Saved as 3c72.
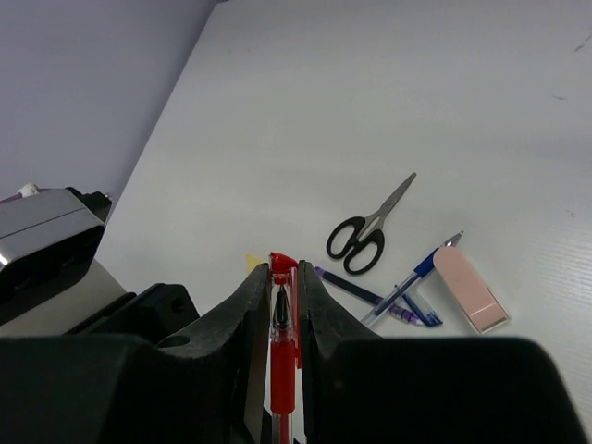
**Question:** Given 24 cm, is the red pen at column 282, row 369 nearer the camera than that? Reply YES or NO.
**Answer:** YES.

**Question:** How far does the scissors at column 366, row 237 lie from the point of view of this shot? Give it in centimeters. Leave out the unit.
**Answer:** 35.4

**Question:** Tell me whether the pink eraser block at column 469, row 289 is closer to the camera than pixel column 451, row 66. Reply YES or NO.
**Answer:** YES.

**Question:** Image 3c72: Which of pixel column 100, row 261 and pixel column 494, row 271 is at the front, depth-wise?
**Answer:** pixel column 494, row 271

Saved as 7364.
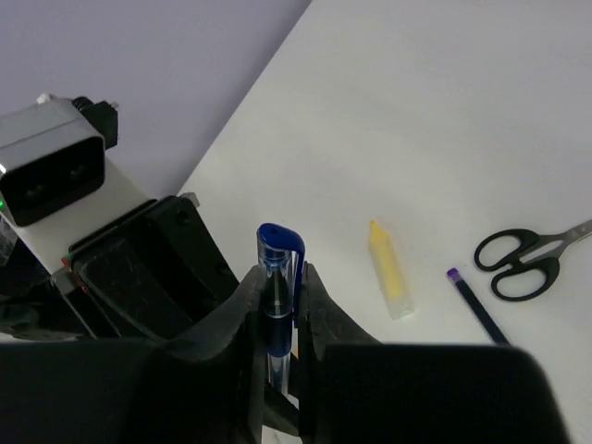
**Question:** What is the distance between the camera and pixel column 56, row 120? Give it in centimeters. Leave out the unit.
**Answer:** 14.2

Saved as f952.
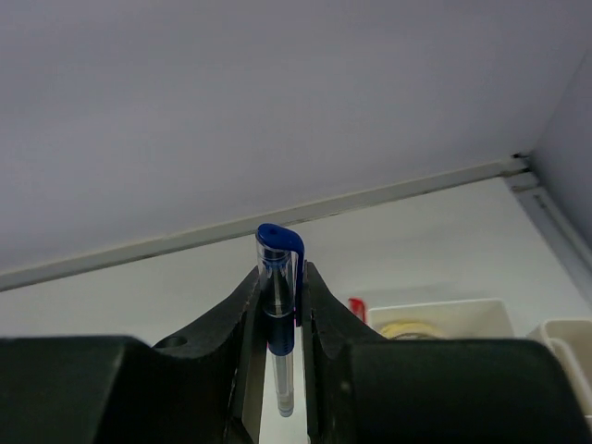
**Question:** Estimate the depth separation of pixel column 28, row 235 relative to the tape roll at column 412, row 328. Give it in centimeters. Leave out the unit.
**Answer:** 15.1

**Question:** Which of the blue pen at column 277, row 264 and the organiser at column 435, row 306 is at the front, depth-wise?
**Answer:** blue pen

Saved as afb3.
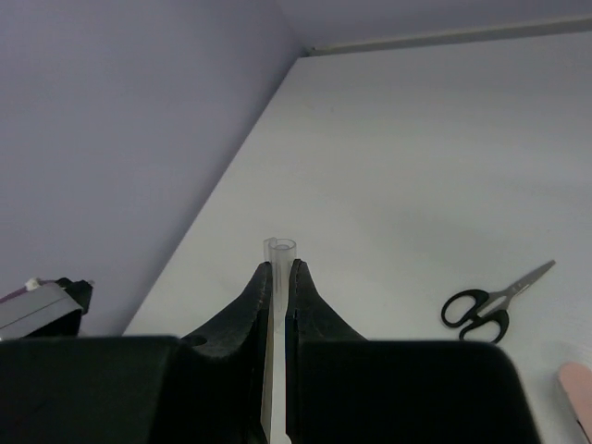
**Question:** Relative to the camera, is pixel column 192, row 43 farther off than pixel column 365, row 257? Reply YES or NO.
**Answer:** YES.

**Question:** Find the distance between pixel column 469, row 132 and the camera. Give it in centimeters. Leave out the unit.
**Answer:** 46.3

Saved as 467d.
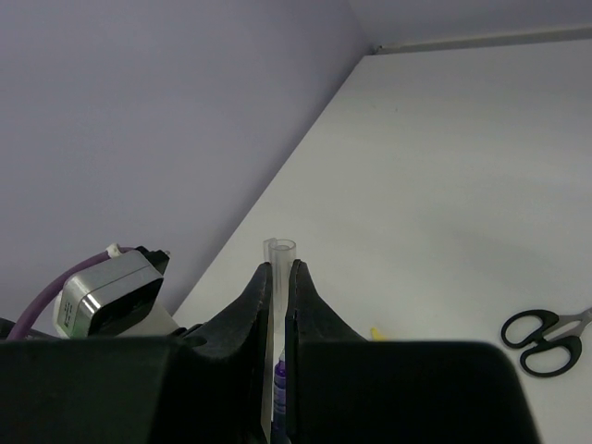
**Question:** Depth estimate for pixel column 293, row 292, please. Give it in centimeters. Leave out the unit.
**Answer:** 10.9

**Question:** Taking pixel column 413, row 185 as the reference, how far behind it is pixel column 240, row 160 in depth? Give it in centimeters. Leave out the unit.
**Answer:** 19.3

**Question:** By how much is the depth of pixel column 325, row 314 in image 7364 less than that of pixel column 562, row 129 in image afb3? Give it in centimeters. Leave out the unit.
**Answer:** 30.6

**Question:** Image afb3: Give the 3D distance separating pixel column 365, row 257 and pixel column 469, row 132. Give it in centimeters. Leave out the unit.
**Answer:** 20.7

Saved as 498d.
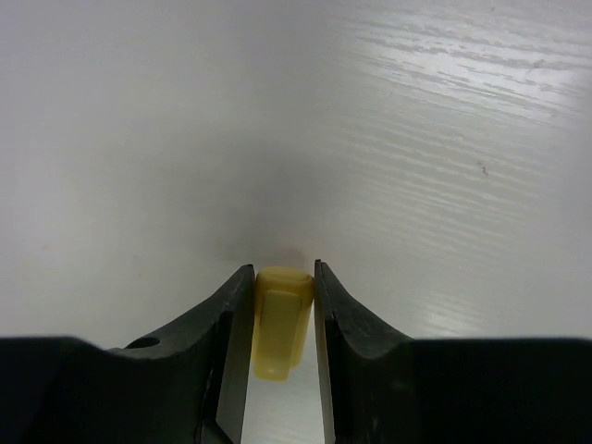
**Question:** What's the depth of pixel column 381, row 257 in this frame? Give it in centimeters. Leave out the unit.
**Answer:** 16.6

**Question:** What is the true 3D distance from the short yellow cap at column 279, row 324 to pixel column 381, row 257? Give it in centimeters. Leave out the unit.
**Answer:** 5.6

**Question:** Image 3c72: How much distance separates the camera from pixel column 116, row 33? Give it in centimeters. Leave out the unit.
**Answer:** 64.3

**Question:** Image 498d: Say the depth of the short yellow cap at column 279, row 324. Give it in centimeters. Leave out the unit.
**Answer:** 14.3

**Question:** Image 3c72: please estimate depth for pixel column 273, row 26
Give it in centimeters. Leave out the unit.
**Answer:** 60.5

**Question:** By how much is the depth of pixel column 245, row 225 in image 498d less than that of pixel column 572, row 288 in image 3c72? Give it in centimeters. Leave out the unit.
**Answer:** 8.4

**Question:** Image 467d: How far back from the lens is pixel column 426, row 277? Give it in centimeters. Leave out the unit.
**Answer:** 42.0

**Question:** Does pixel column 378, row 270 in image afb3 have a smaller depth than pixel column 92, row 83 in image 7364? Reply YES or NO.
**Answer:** YES.

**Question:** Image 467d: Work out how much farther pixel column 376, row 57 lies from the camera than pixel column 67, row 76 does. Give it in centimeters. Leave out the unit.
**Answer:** 23.1

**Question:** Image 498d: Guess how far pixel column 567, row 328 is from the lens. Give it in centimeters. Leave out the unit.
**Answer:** 16.4

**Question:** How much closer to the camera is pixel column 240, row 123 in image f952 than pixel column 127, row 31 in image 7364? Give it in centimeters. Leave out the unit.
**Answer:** 10.9

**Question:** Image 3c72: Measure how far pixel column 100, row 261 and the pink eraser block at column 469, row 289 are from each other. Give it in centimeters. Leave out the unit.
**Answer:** 59.3

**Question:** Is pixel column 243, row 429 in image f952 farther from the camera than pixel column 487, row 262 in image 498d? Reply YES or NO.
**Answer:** NO.

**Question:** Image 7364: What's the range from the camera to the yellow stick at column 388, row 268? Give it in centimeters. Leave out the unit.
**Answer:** 35.1

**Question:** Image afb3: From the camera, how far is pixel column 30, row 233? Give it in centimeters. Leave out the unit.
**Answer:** 54.2

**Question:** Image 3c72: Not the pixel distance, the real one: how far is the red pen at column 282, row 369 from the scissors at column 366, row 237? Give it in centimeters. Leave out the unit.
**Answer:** 22.4

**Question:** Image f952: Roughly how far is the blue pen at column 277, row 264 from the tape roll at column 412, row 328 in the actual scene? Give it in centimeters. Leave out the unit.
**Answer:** 27.3

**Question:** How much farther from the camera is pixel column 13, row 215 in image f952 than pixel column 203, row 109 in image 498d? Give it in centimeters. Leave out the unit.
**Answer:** 29.8

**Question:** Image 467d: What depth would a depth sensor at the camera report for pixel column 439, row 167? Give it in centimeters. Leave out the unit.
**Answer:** 49.5

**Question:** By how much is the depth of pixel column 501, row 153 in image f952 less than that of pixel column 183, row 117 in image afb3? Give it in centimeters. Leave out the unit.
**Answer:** 12.7

